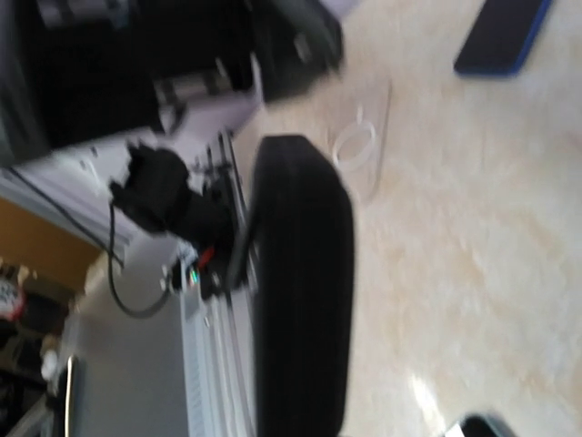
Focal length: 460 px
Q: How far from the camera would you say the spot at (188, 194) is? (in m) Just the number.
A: 0.540
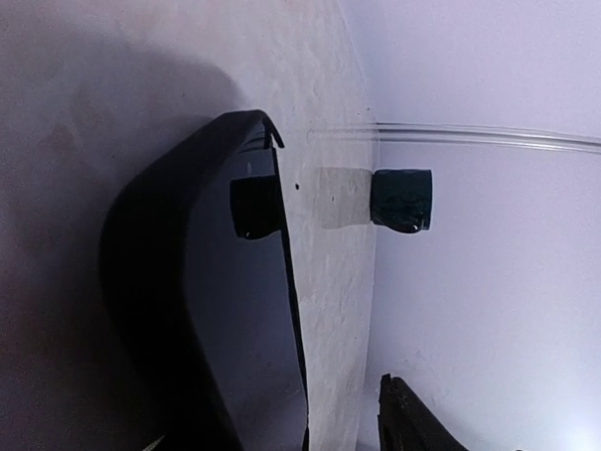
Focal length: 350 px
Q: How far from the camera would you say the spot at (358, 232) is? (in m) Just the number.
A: 0.380
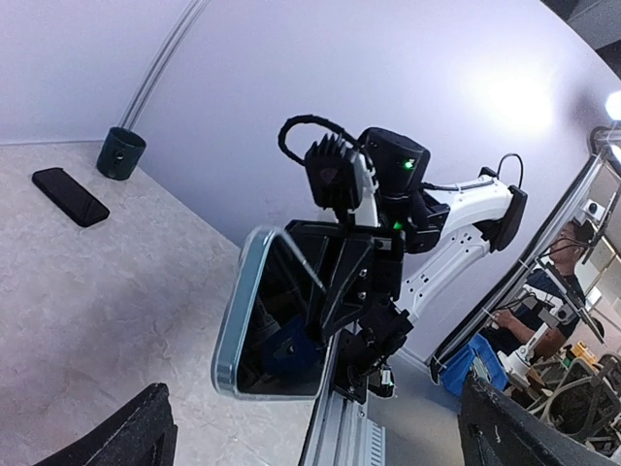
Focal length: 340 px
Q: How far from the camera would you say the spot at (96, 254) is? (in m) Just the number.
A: 0.430
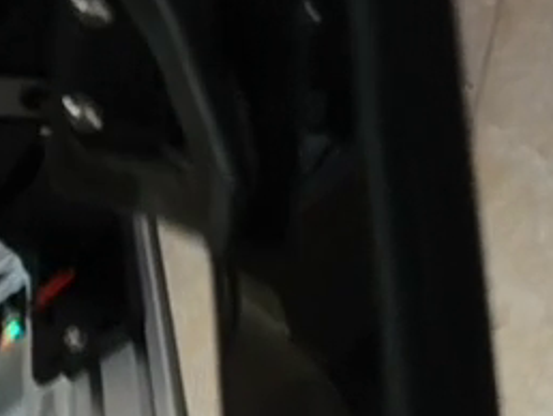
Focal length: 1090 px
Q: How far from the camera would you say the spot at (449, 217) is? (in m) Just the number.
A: 0.104
